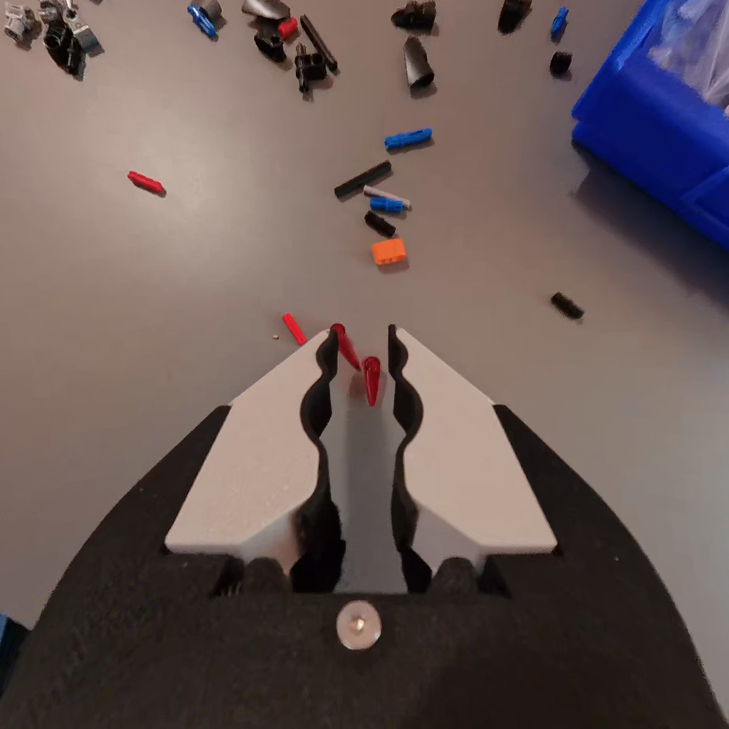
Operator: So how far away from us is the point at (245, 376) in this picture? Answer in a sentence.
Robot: The distance from the camera to the point at (245, 376) comes out to 172 mm.
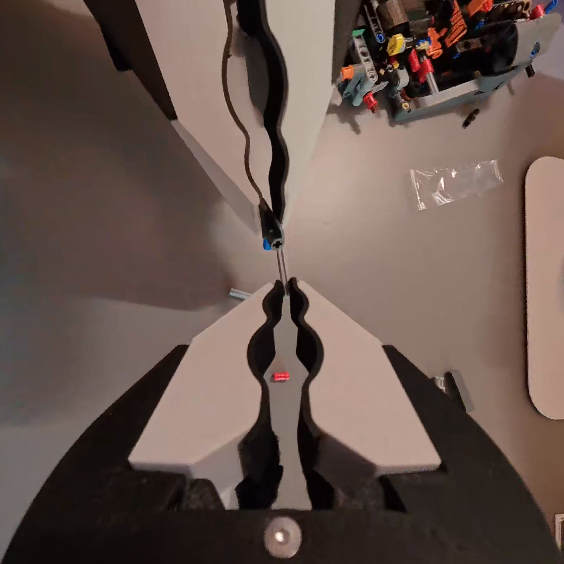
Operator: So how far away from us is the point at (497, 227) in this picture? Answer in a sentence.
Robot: The distance from the camera to the point at (497, 227) comes out to 274 mm.
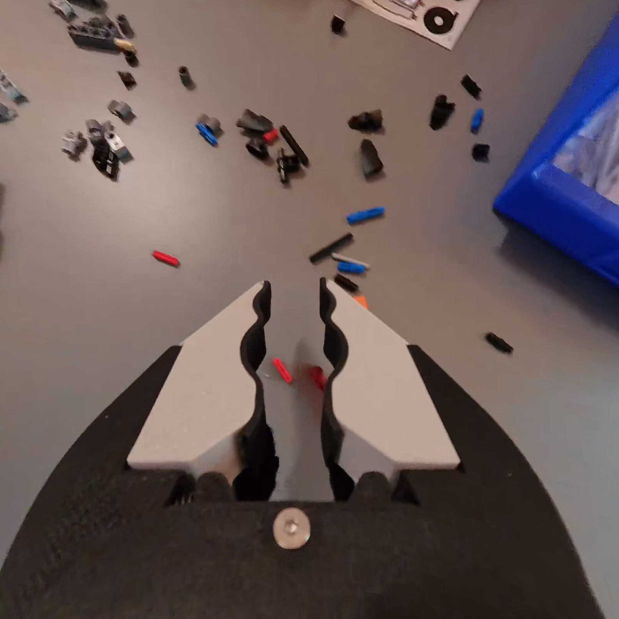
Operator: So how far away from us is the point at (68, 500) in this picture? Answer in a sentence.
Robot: The distance from the camera to the point at (68, 500) comes out to 54 mm.
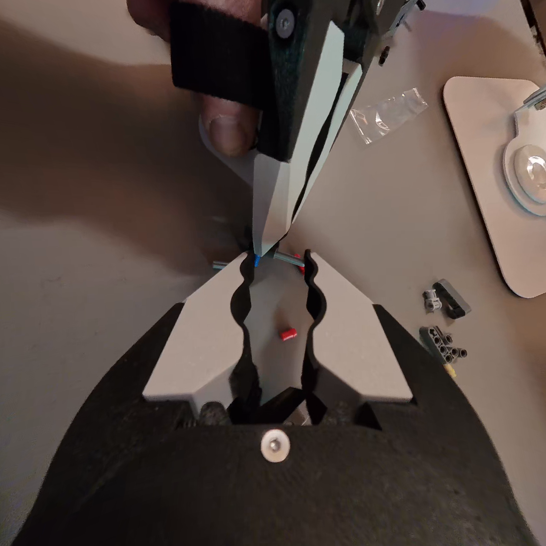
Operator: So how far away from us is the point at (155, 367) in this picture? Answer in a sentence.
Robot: The distance from the camera to the point at (155, 367) comes out to 69 mm.
